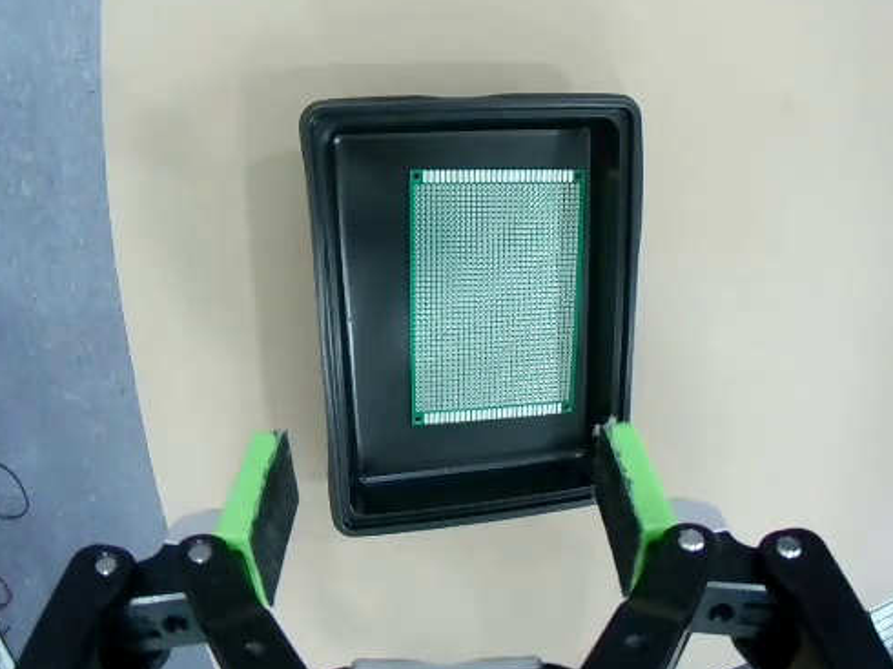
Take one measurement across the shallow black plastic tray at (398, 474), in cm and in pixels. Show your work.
Physical size ≈ 13.3 cm
Opposite edges: (318, 319), (633, 294)
Size in pixels = sqrt((633 - 318)^2 + (319 - 294)^2) = 316 px
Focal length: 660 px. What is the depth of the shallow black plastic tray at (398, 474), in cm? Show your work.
Depth = focal length * physical size / size in pixels = 660 * 13.3 / 316 = 27.8 cm
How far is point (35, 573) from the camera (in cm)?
120.8
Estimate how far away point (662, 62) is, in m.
0.291
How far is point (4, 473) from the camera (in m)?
1.148
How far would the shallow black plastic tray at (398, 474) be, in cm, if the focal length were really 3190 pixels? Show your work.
Depth = focal length * physical size / size in pixels = 3190 * 13.3 / 316 = 134.3 cm
